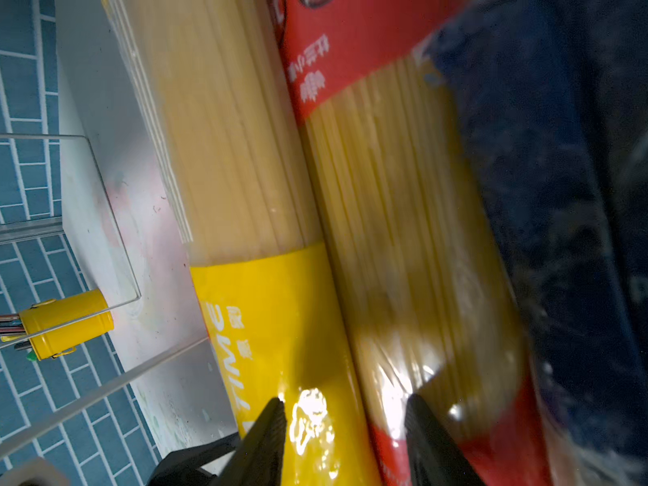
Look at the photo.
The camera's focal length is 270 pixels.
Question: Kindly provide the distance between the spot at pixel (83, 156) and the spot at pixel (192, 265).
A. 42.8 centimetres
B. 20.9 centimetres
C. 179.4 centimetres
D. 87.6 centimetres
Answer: A

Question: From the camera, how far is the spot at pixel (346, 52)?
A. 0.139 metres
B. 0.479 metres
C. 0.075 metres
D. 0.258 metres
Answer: C

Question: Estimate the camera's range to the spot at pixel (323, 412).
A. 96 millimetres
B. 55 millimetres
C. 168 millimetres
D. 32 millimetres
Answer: A

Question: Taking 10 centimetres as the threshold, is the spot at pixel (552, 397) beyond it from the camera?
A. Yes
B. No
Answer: B

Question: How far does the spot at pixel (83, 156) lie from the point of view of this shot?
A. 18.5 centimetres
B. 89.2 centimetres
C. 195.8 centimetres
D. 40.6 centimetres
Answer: D

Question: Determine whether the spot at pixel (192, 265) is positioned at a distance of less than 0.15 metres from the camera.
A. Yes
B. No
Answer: A

